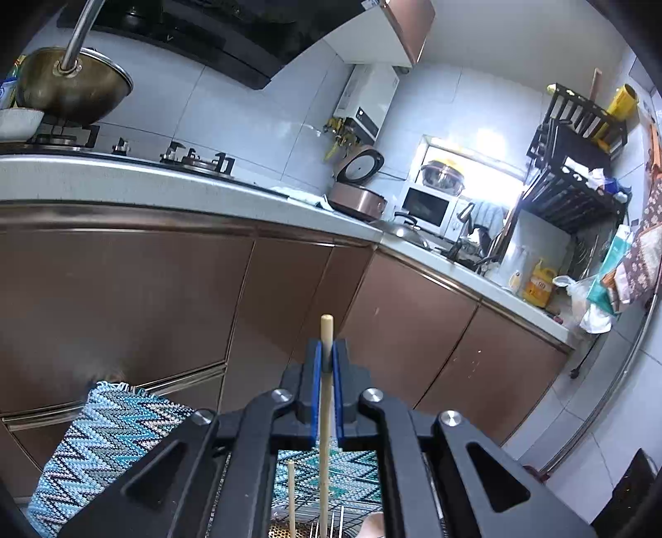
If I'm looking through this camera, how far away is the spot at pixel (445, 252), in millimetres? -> I'd say 1081 mm.
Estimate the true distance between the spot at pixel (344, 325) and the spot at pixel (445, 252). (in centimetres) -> I get 57.4 cm.
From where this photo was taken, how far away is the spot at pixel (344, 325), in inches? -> It's roughly 41.3 in from the lens.
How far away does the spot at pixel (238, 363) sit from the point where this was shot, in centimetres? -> Roughly 58.8 cm.
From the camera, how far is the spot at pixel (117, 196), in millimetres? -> Roughly 213 mm.
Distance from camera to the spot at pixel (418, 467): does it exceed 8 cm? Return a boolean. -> false
